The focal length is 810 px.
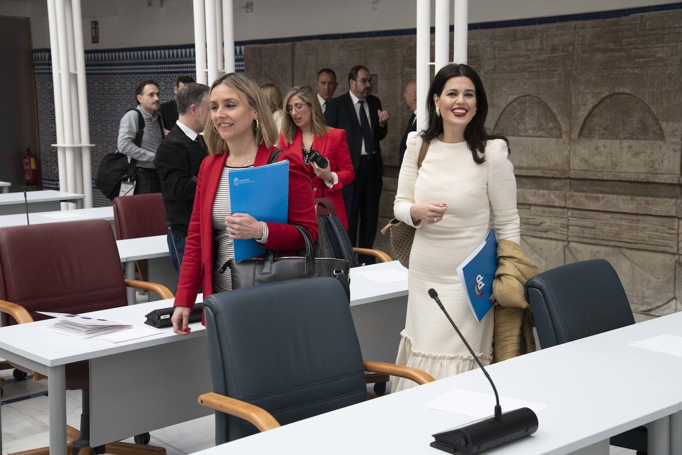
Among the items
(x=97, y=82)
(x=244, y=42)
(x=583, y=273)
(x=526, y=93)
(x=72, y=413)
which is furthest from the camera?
(x=97, y=82)

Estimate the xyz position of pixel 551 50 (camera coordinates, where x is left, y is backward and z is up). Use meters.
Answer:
(-1.72, -6.65, 1.45)

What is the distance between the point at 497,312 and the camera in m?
3.05

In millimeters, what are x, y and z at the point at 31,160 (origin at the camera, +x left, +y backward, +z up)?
(4926, -12898, 1061)

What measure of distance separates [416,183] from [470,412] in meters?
1.19

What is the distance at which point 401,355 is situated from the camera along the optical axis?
325cm

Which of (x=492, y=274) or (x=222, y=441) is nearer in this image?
(x=222, y=441)

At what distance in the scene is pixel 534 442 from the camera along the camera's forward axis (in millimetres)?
1899

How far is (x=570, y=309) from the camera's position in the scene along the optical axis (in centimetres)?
280

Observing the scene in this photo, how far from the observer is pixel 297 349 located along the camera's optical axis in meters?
2.51

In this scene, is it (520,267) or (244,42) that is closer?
(520,267)

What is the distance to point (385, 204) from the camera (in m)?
8.23

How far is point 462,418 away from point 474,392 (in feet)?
0.69

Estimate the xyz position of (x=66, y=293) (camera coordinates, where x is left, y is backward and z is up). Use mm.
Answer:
(1308, -3871, -314)

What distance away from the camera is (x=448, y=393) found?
2.27 m

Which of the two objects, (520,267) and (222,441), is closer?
(222,441)

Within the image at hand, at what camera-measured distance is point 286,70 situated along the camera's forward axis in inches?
355

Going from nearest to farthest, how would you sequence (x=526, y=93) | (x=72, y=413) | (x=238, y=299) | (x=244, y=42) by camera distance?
(x=238, y=299)
(x=72, y=413)
(x=526, y=93)
(x=244, y=42)

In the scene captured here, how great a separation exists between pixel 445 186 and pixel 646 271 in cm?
373

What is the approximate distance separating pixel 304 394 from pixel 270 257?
580 millimetres

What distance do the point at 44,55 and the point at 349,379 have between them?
458 inches

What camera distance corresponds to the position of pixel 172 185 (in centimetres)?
414

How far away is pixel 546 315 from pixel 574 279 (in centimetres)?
21
